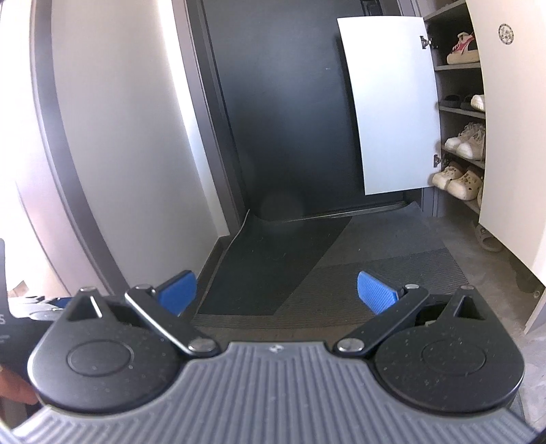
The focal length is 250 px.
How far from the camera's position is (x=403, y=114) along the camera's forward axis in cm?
87.4

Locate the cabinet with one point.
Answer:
(457, 113)

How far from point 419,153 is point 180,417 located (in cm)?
113.6

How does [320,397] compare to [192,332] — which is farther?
[192,332]

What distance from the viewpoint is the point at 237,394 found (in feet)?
0.140

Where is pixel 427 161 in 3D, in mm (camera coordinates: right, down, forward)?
(641, -258, 940)

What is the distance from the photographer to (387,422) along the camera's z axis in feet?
0.108

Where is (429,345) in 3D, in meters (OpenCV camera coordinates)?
(0.039, 0.032, 0.052)

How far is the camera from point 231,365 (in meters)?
0.051

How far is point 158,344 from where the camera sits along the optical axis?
5.5 centimetres

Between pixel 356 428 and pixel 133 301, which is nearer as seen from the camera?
pixel 356 428

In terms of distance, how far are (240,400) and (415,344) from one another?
0.045 meters

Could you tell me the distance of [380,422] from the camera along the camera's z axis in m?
0.033

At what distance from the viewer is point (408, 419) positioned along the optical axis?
0.033 meters

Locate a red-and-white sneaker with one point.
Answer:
(462, 48)

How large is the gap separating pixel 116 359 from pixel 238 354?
0.031 metres

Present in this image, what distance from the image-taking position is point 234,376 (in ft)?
0.155

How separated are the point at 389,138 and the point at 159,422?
3.536 feet

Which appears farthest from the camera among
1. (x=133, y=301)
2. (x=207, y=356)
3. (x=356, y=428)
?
(x=133, y=301)
